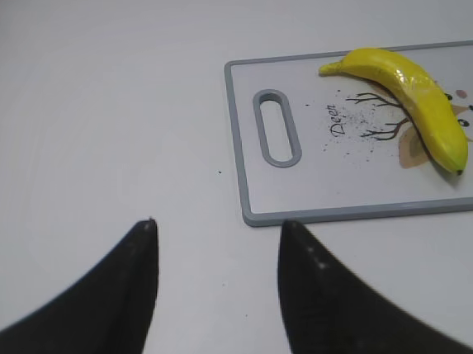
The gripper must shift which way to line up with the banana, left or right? The banana lies to the gripper's right.
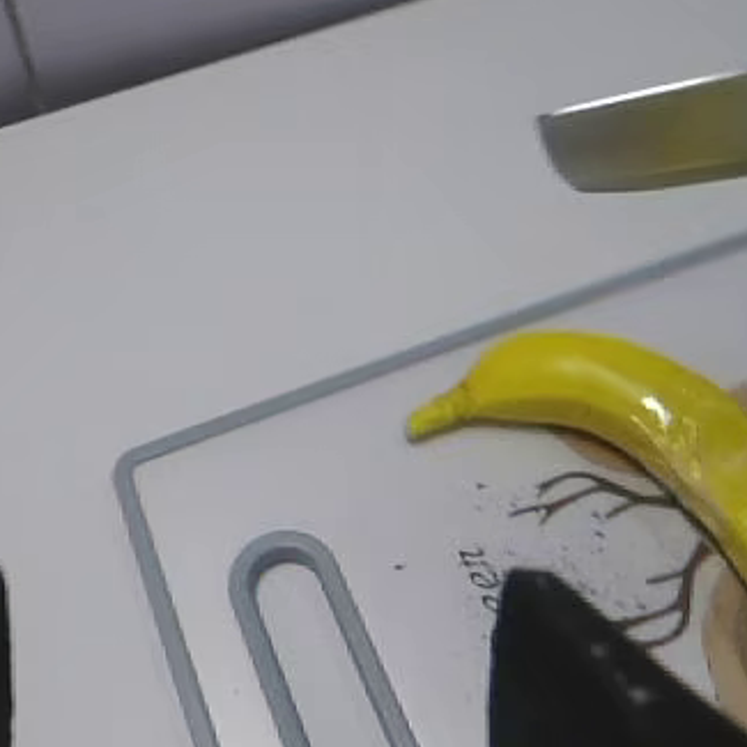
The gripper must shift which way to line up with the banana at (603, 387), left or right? The banana lies to the gripper's right.
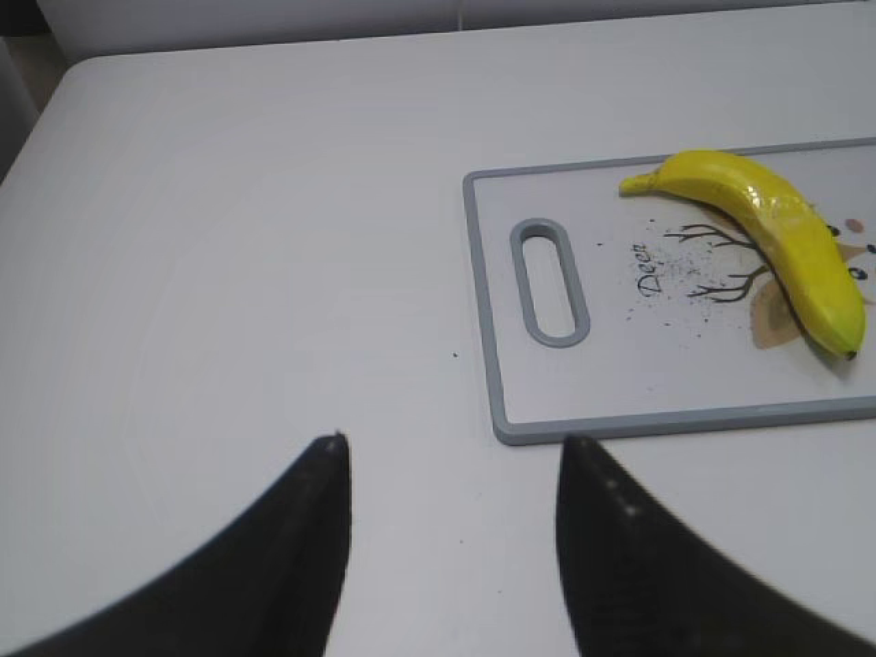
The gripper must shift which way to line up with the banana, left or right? The banana lies to the gripper's right.
